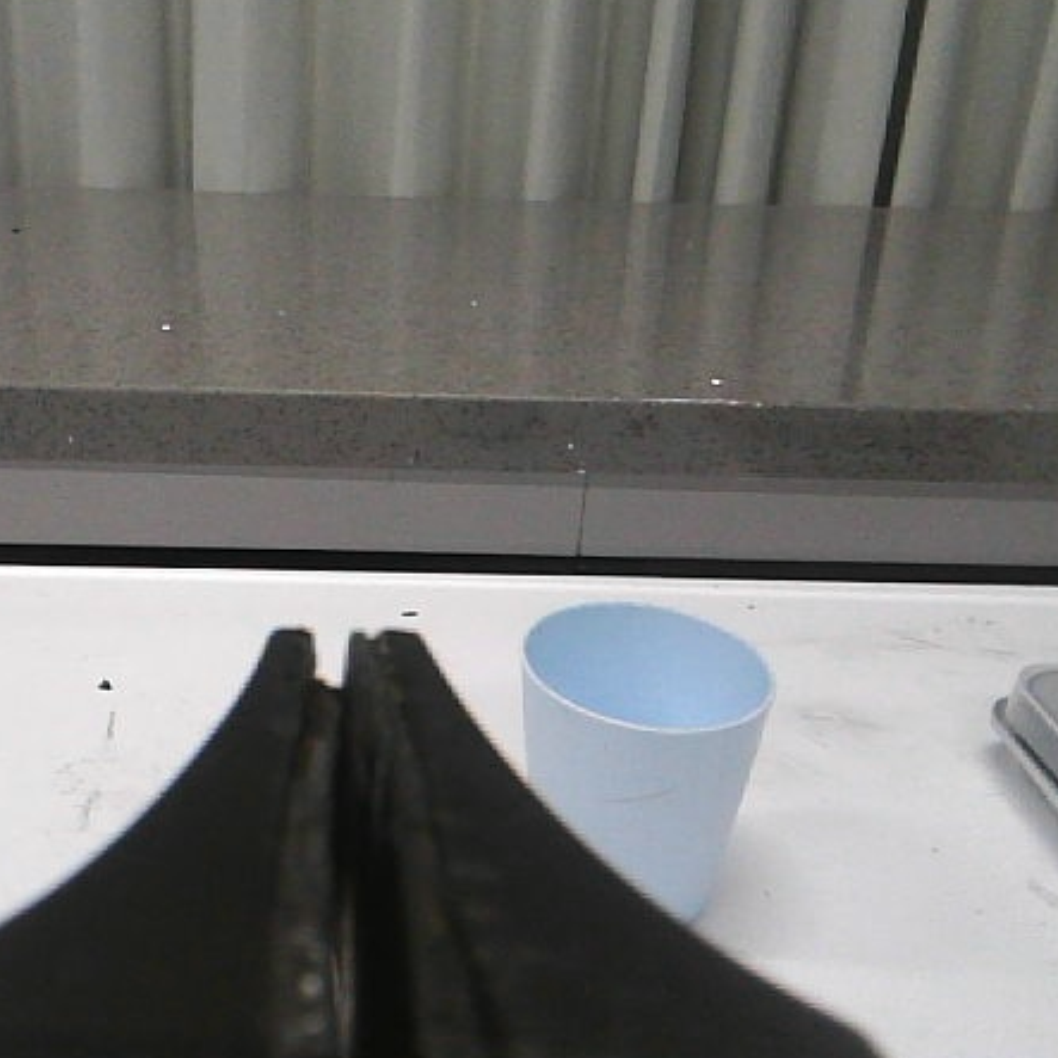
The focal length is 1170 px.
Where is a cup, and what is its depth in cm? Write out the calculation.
Pixel: (643, 748)
Edges: (524, 715), (747, 787)
Span in the image = √((747 − 524)² + (787 − 715)²) = 234 px
True span ≈ 6.8 cm
Distance = focal length × true span / span in the image = 1170 × 6.8 / 234 = 34.0 cm
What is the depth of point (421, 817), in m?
0.09
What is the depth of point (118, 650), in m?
0.52
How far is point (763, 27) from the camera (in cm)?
110.8
